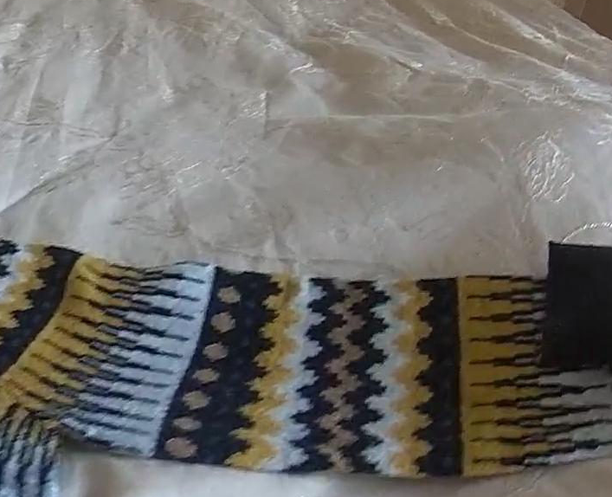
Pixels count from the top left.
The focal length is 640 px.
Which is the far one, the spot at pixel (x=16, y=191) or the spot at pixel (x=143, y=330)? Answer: the spot at pixel (x=16, y=191)
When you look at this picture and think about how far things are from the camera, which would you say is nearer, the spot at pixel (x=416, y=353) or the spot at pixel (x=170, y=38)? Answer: the spot at pixel (x=416, y=353)
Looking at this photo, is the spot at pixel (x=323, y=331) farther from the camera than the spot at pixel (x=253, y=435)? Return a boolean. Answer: true
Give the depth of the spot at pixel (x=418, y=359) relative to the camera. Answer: roughly 0.34 m
